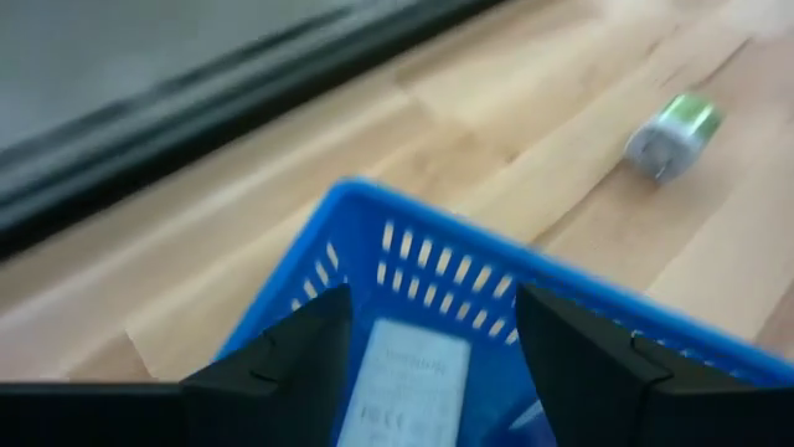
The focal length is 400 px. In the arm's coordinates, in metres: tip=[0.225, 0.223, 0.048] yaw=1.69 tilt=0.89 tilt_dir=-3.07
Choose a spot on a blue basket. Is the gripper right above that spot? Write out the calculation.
Blue basket: pixel (448, 291)
Spot straight below the gripper: (418, 350)
Gap right in the image ≈ 0.009 m
Gap up in the image ≈ 0.015 m
Image right, in the arm's axes = (cos(yaw), sin(yaw)) = (cos(1.69), sin(1.69)) = (-0.119, 0.993)
Image up, in the arm's axes = (-sin(yaw), cos(yaw)) = (-0.993, -0.119)
Move = gap right · image right + gap up · image up = 0.009 · (-0.119, 0.993) + 0.015 · (-0.993, -0.119) = (-0.016, 0.007) m
New position = tip + move = (0.225, 0.223) + (-0.016, 0.007) = (0.209, 0.230) m
Distance to move = √((-0.016)² + 0.007²) = 0.017 m
Lined up (within 0.02 m)? 0.017 < 0.02, so yes
